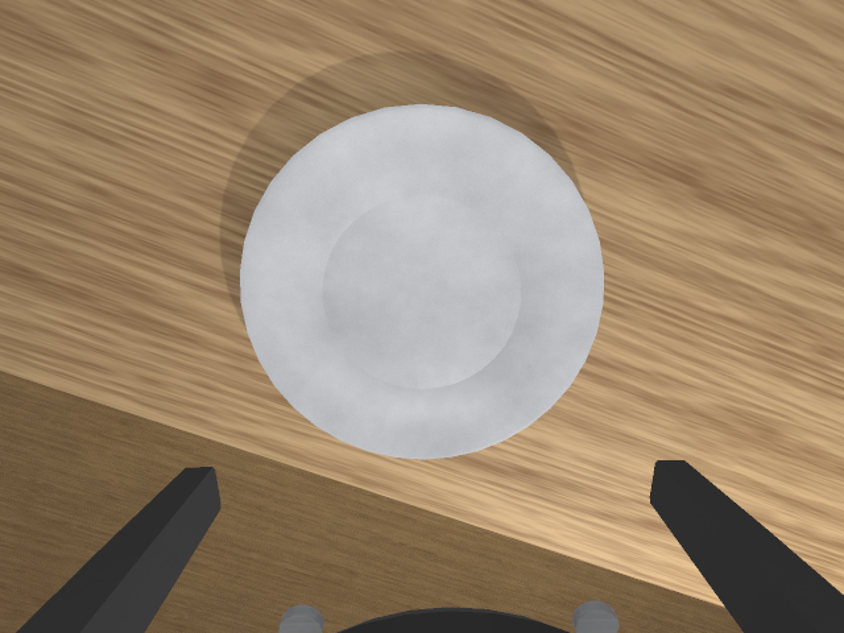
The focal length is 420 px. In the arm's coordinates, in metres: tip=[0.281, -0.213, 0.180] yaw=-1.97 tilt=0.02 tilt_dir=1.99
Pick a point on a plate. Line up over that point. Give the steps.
Plate: at (422, 281)
Where the gripper would land: (429, 301)
Gap right in the picture ≈ -0.004 m
Gap up in the picture ≈ 0.015 m
Picture right, in the arm's axes = (cos(yaw), sin(yaw)) = (cos(-1.97), sin(-1.97)) = (-0.389, -0.921)
Picture up, in the arm's axes = (-sin(yaw), cos(yaw)) = (0.921, -0.389)
Move = gap right × picture right + gap up × picture up = -0.004 × (-0.389, -0.921) + 0.015 × (0.921, -0.389) = (0.015, -0.002) m
New position = tip + move = (0.281, -0.213) + (0.015, -0.002) = (0.296, -0.215) m
Length of the move = √(0.015² + (-0.002)²) = 0.015 m
Lined up to begin with (within 0.02 m)? 0.015 < 0.02, so yes
